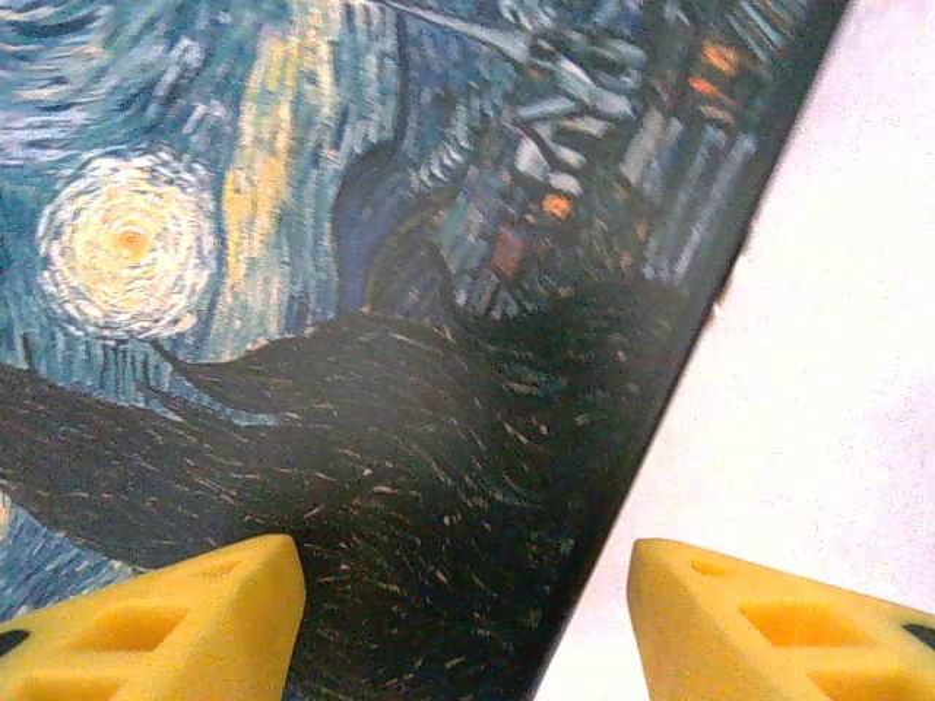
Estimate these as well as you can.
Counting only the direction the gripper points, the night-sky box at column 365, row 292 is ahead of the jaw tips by 1.5 centimetres.
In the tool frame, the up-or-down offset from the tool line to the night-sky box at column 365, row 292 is 4.2 centimetres up.
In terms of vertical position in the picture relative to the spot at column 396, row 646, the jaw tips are further up.
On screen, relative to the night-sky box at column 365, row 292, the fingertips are lower.
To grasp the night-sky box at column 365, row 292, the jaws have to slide left.
